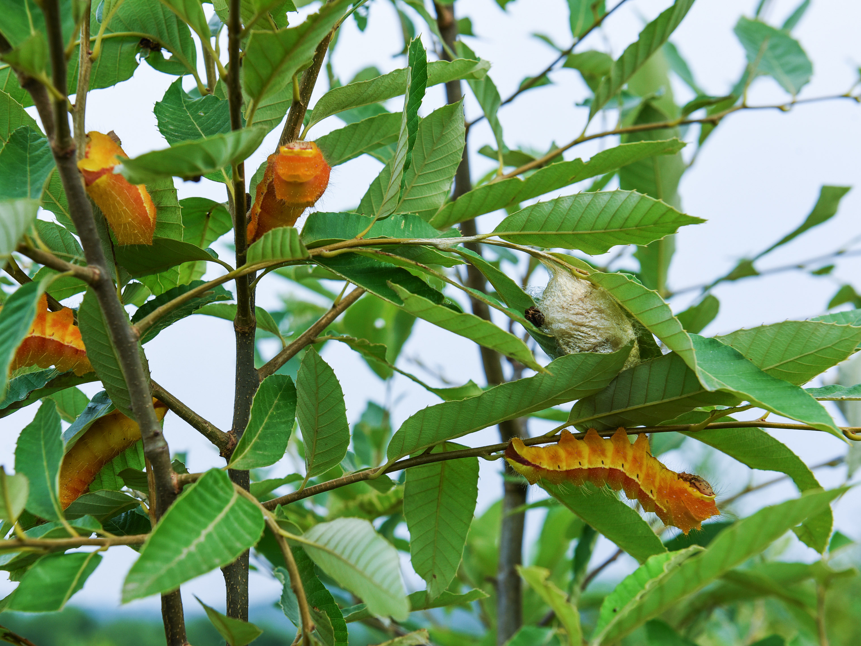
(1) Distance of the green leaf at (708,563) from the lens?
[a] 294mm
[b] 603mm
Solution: a
